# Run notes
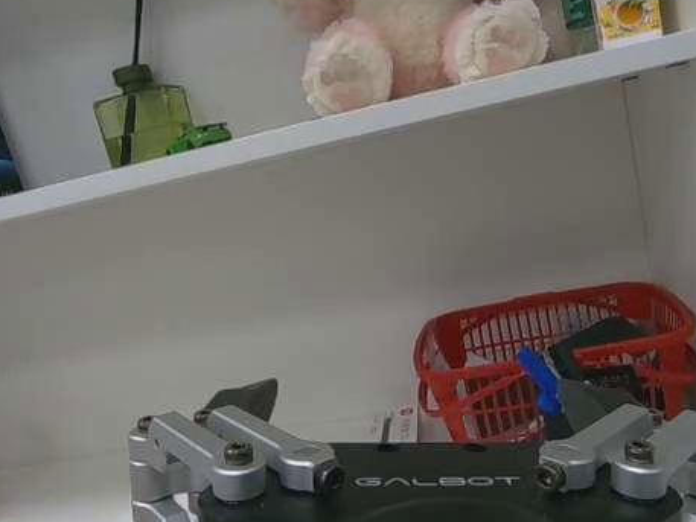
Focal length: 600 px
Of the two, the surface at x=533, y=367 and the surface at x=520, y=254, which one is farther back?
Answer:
surface at x=520, y=254
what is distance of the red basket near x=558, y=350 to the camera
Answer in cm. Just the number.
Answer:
45.5
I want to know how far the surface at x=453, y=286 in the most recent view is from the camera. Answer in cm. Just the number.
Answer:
66.5
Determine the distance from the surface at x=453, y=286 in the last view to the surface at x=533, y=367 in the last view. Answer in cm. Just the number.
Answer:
22.9
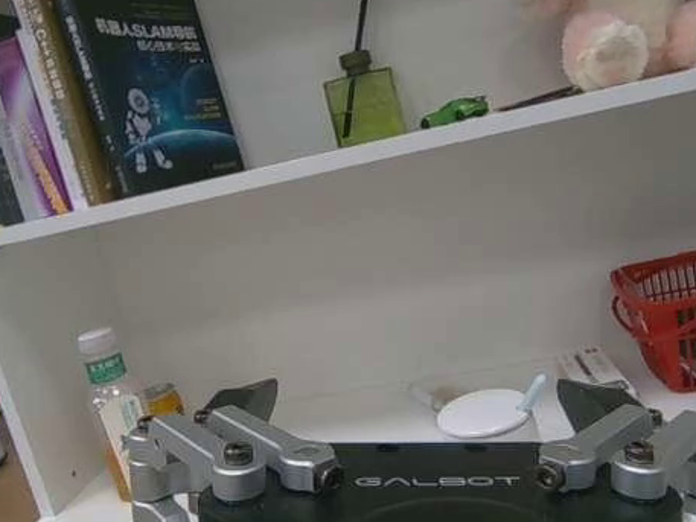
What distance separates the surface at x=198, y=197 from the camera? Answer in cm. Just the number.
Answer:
53.4
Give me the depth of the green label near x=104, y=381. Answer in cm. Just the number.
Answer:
69.5
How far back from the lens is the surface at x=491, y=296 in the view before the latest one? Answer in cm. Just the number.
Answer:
65.9
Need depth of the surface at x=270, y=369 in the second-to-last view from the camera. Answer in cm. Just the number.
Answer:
73.4
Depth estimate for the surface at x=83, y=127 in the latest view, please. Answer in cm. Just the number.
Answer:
65.7
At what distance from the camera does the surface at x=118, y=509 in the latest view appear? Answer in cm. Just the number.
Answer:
70.3
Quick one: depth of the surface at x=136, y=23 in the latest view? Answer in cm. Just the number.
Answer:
70.6
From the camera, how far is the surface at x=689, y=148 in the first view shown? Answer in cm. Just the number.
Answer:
43.3
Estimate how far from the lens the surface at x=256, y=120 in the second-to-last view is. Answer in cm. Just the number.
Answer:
66.8
